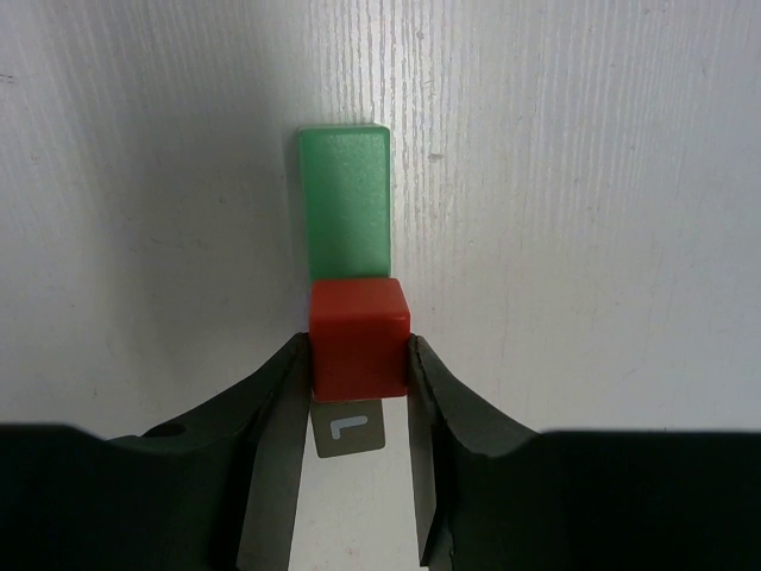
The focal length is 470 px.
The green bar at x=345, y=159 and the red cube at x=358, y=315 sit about 2.1 inches from each other.
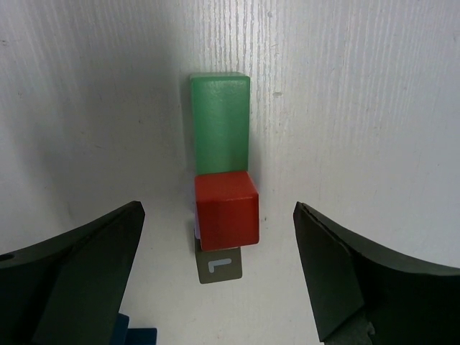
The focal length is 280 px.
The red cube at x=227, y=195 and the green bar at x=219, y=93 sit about 2.0 inches from each other.
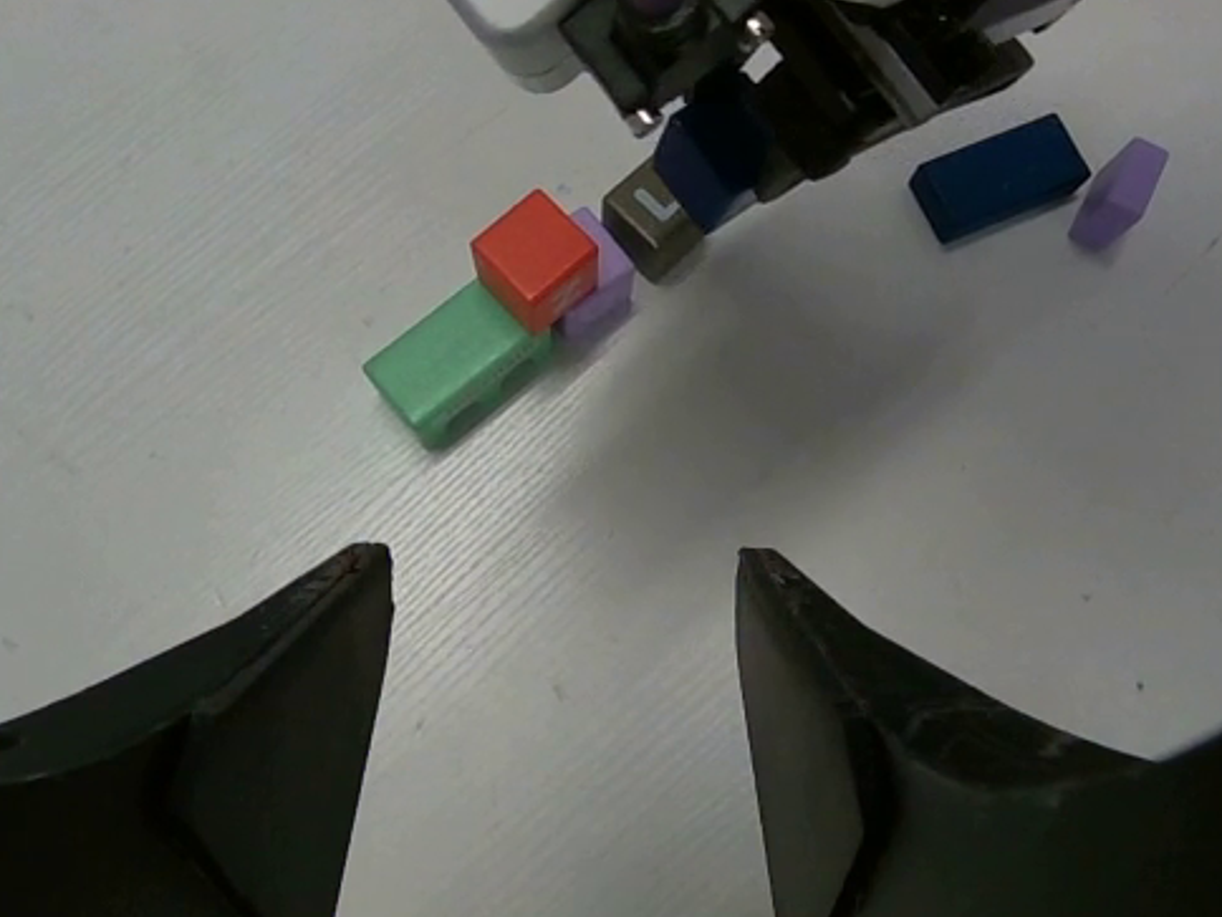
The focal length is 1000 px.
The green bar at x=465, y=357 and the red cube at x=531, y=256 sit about 1.8 inches from each other.
